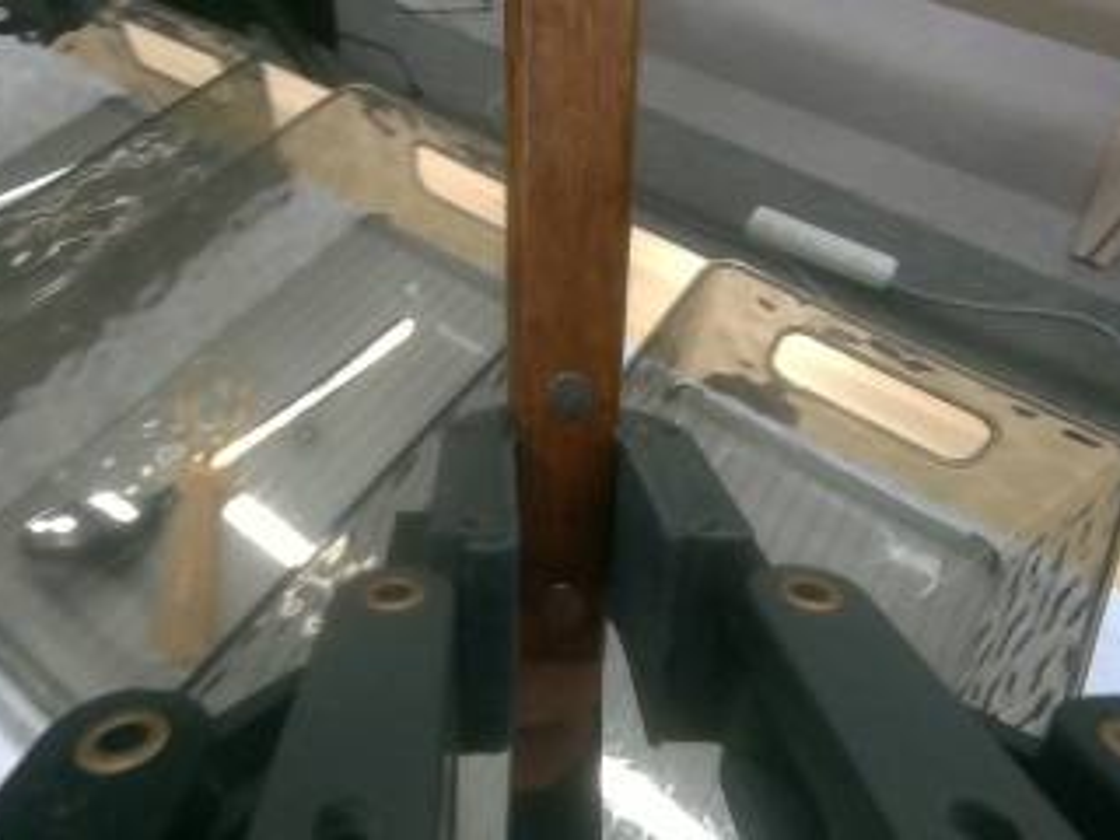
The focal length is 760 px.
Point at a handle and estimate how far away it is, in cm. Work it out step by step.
Position in the image: (187, 589)
Edge pixels: (180, 663), (200, 461)
Size in the image = √((200 − 180)² + (663 − 461)²) = 203 px
Real size ≈ 8.2 cm
Depth = focal length × real size / size in the image = 760 × 8.2 / 203 = 30.7 cm
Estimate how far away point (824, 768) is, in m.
0.053
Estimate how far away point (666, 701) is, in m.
0.076
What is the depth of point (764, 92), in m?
1.727
